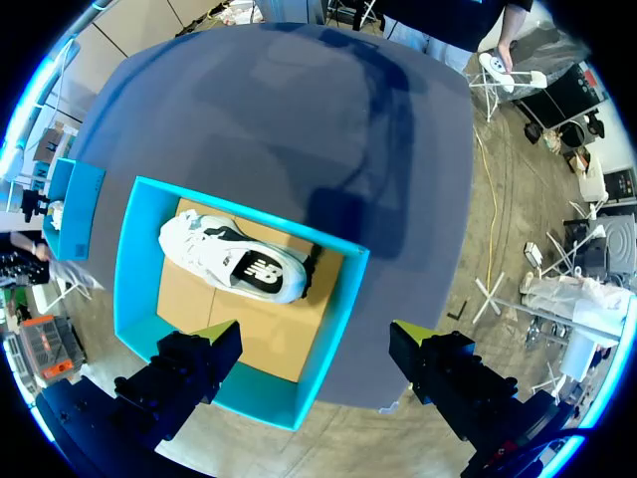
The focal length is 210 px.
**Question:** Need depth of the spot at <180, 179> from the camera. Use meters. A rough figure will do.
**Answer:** About 0.38 m

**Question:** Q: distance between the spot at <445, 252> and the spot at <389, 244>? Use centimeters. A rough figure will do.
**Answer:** About 13 cm

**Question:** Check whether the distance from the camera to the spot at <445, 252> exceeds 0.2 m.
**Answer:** Yes

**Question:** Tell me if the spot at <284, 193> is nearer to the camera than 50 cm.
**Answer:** Yes

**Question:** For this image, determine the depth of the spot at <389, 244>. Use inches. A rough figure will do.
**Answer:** About 15 in

